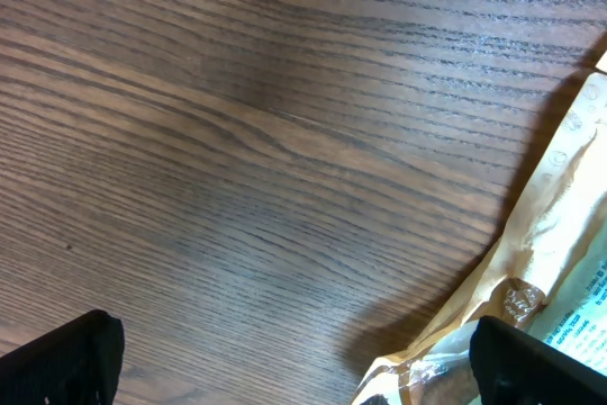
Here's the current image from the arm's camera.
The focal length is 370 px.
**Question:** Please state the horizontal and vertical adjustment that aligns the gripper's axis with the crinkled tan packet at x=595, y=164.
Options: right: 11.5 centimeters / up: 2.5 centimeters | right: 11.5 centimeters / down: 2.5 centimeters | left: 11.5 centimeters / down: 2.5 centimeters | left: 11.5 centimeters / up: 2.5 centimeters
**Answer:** right: 11.5 centimeters / up: 2.5 centimeters

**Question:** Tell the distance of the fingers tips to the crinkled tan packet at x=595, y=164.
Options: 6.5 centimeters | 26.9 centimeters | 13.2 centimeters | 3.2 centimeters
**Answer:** 13.2 centimeters

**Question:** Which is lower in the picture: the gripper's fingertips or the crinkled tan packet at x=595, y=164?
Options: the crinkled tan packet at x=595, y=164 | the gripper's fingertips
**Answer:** the gripper's fingertips

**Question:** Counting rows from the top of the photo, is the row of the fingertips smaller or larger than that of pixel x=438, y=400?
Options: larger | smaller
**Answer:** smaller

